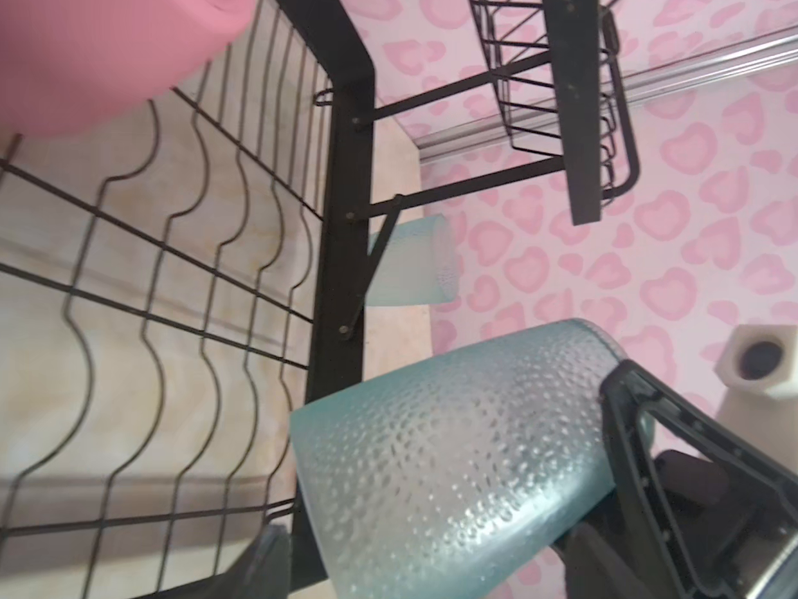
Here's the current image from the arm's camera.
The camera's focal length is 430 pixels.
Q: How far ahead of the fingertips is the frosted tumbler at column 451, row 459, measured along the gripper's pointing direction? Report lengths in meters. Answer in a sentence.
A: That'd be 0.03 m.
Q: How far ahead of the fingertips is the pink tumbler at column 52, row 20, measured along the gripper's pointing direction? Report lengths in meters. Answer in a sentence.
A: That'd be 0.09 m.
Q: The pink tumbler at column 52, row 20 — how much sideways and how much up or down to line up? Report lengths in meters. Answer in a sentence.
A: Move the gripper 0.11 m left and 0.10 m up.
